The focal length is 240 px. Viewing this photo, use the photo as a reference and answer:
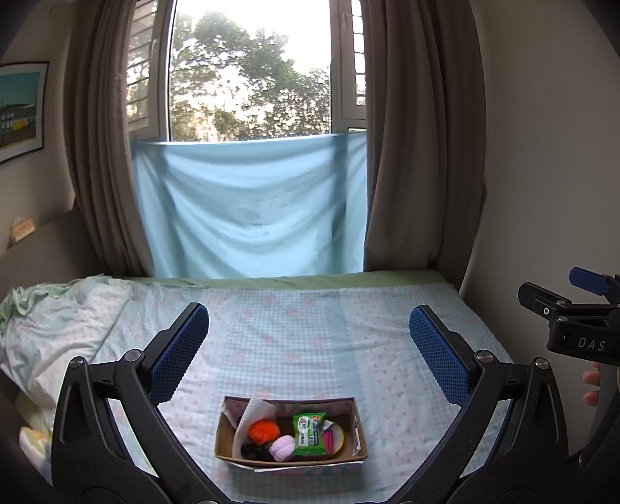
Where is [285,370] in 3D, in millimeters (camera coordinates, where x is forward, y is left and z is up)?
(650, 75, -405)

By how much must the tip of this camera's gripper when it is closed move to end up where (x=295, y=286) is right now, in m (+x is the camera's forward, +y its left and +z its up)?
(0.907, 0.065, -0.177)

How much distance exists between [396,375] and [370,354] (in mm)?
119

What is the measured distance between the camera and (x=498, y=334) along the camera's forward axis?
0.769m

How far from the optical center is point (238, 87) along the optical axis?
976 millimetres

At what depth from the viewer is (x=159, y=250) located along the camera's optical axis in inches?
49.12

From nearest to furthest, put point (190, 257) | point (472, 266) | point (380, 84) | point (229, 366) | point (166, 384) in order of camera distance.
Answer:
1. point (166, 384)
2. point (229, 366)
3. point (380, 84)
4. point (472, 266)
5. point (190, 257)

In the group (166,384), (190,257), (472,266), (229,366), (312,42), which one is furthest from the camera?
(190,257)

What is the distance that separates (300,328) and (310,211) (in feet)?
1.991

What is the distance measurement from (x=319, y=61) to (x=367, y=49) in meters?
0.285

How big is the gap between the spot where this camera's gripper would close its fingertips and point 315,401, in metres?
0.487

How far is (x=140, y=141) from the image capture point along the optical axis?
97.5cm

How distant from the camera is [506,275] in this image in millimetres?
771

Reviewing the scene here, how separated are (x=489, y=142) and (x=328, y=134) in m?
0.787

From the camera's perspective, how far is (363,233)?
123.3cm

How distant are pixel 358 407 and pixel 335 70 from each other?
134.0 centimetres

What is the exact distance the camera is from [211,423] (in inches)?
18.14

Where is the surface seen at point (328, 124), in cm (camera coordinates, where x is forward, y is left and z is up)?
(108.5, -9.1, 55.9)

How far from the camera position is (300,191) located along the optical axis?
1165 mm

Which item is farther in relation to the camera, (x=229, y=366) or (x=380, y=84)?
(x=380, y=84)

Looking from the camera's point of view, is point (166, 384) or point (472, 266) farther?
point (472, 266)

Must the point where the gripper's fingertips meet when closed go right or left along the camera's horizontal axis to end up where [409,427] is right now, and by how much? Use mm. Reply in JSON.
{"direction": "right", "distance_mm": 261}

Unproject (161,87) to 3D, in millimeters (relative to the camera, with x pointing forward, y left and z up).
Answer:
(886, 780, 788)

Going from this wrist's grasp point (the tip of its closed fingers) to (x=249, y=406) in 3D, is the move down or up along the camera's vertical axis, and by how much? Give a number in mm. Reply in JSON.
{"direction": "down", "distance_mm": 357}

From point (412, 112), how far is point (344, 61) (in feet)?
1.447

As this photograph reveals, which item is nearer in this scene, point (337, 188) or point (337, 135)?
point (337, 135)

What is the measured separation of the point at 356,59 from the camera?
921 millimetres
